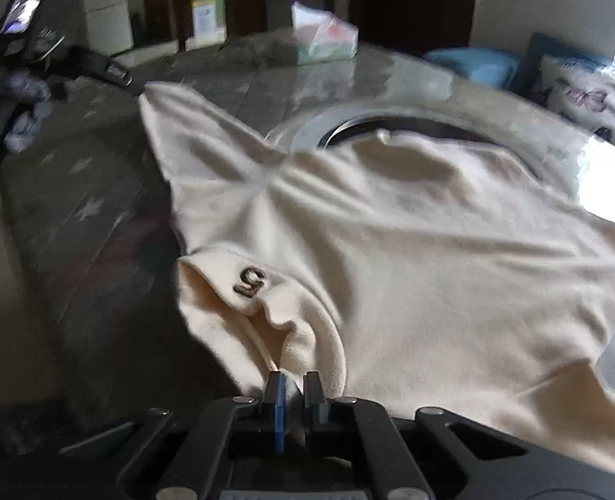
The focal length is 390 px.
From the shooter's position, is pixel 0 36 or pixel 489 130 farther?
pixel 489 130

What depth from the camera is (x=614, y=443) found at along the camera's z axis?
129 millimetres

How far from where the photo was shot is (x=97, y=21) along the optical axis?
10.325 feet

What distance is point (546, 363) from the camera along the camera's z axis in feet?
0.563

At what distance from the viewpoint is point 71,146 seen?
386 millimetres

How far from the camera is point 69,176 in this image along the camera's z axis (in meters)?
0.334

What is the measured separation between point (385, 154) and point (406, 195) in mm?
42

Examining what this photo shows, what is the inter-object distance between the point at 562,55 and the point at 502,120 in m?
1.417

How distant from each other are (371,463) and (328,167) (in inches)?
9.79

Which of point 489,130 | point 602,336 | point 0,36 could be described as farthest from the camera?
point 489,130

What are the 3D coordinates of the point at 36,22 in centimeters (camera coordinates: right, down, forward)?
(-21.6, -19.5, 22.4)

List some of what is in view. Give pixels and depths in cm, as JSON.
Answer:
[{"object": "cream garment", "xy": [425, 259], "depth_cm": 22.1}]

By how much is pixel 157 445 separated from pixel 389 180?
26.0 centimetres

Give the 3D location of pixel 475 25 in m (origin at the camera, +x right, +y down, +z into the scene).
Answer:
(0.882, -1.195, 1.685)

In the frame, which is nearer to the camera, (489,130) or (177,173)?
(177,173)

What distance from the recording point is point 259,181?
29.3 cm

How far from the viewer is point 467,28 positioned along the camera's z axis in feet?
5.980

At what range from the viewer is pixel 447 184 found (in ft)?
0.983
